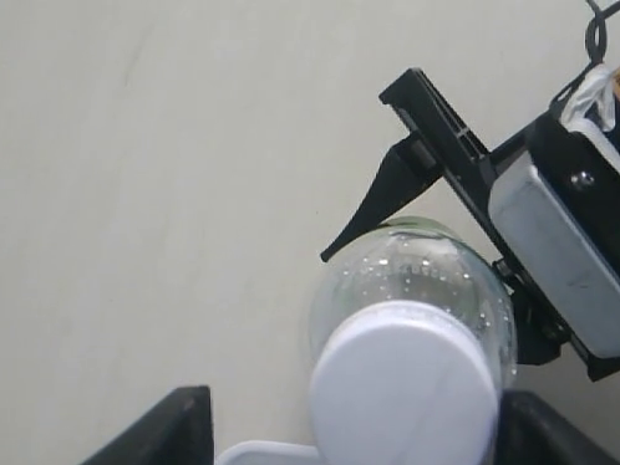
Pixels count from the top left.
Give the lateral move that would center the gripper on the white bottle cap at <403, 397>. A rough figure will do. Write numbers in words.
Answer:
one centimetre right
